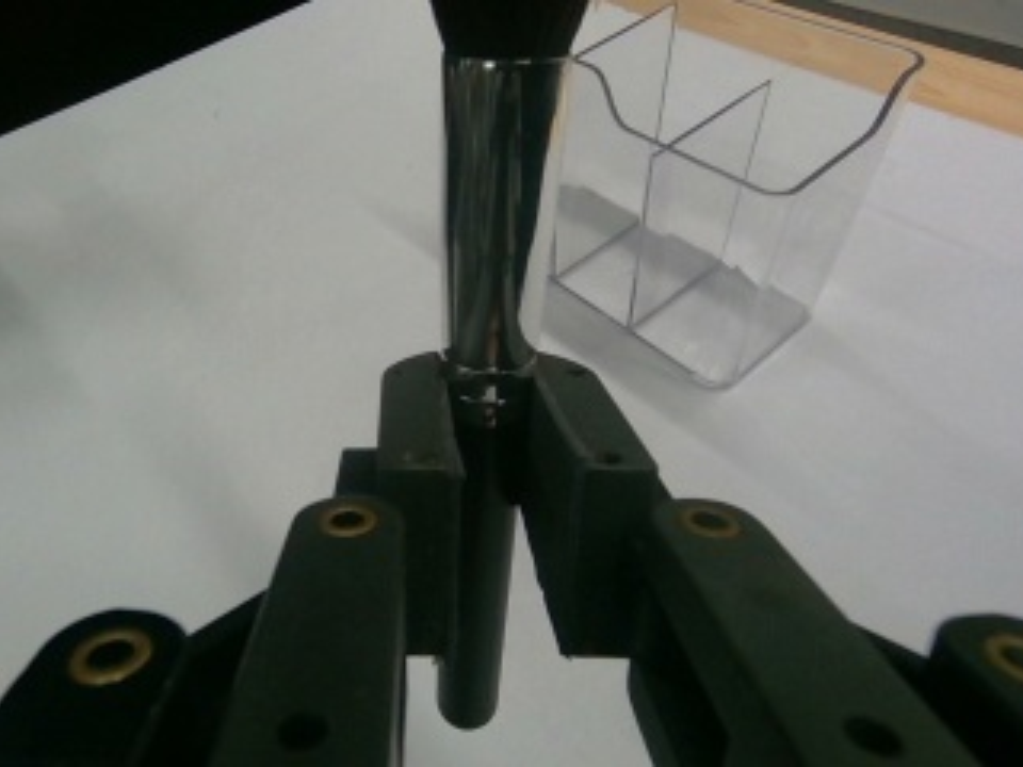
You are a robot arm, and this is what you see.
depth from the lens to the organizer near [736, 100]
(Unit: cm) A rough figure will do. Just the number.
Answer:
22
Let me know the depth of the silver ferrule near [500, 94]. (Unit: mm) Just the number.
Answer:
74
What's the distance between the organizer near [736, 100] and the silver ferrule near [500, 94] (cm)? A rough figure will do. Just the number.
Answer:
19
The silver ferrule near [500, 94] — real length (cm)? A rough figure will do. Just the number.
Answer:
4
